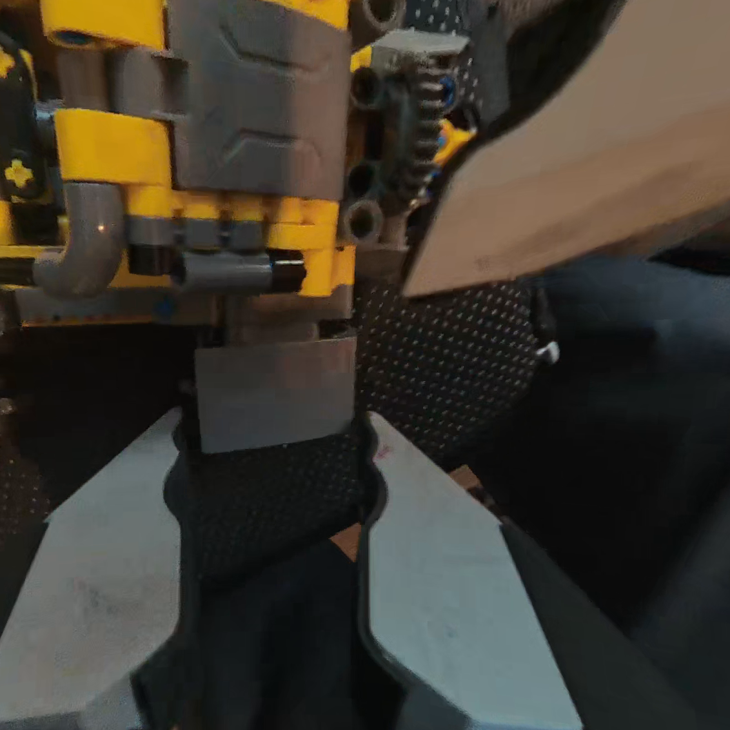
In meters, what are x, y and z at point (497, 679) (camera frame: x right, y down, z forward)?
(0.017, 0.041, 0.064)

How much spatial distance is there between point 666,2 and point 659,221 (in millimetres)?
19

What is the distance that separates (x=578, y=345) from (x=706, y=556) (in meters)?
0.137

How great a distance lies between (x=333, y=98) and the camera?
91 mm

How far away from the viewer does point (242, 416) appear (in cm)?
11.1

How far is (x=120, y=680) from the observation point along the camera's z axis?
0.182 ft

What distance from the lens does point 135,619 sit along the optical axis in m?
0.064

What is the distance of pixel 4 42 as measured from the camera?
8.9 centimetres

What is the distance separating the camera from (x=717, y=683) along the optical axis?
0.190 meters

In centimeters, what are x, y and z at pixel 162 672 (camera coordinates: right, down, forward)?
(-2.7, 4.1, 5.9)

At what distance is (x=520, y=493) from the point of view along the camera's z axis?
0.312 m

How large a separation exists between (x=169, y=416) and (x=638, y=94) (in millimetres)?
100

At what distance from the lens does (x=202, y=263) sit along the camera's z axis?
8.1 centimetres

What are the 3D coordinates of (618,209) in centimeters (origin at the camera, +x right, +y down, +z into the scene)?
(2.6, -1.5, 6.6)

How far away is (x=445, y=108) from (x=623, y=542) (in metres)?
0.212

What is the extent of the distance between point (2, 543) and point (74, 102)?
0.142m

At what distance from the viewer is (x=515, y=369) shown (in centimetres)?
21.3
